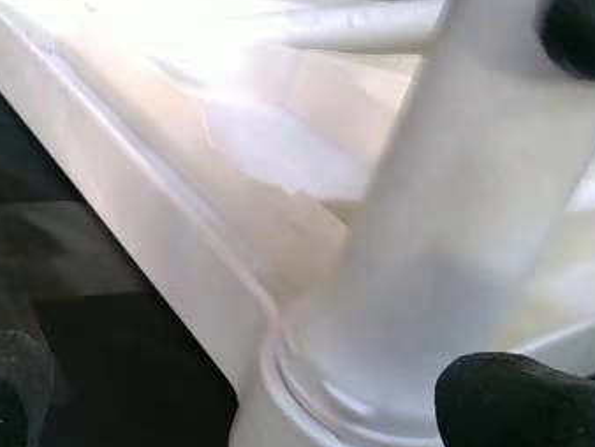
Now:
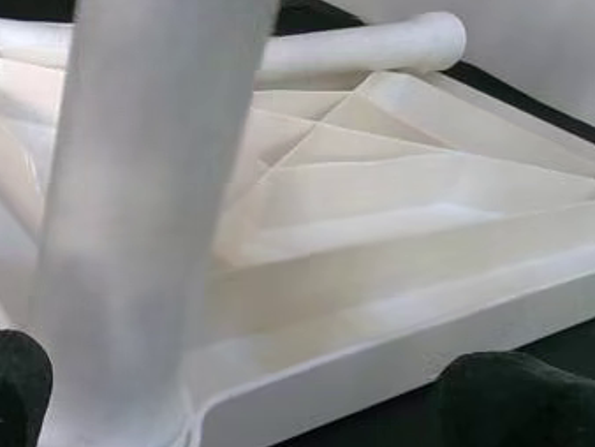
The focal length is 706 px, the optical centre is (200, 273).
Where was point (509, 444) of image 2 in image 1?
on the gripper
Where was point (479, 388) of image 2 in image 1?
on the gripper
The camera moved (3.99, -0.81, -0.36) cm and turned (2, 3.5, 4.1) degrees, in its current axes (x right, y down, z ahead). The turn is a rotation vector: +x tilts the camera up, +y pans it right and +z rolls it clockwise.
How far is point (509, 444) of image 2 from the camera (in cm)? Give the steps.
Match in image 1: it moves with the camera, so can't triangulate
Depth by eye ≈ 8.3 cm
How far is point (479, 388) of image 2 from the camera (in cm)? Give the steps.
Match in image 1: it moves with the camera, so can't triangulate
Depth by eye ≈ 9.3 cm
